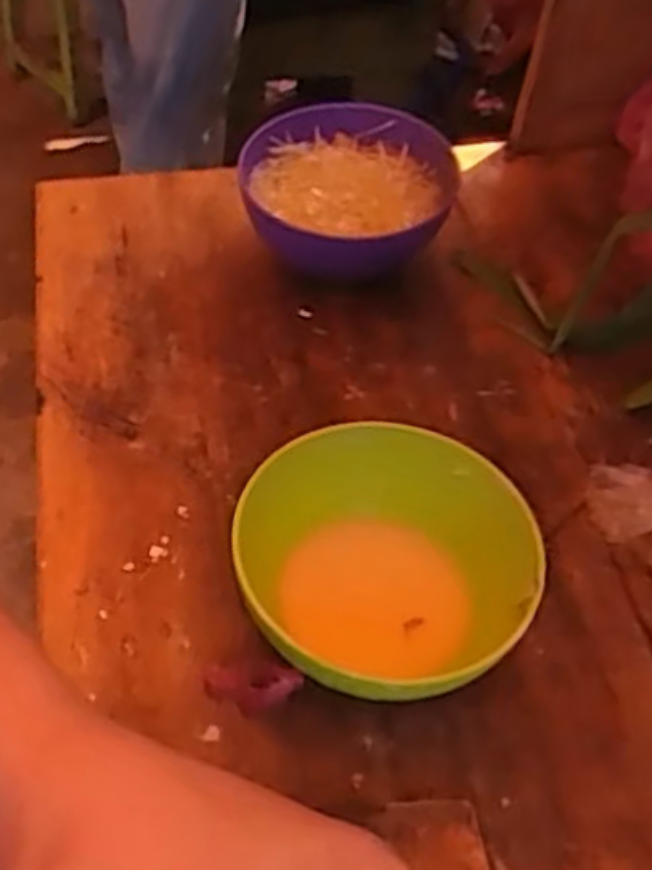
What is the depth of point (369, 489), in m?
0.477
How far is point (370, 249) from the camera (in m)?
0.679
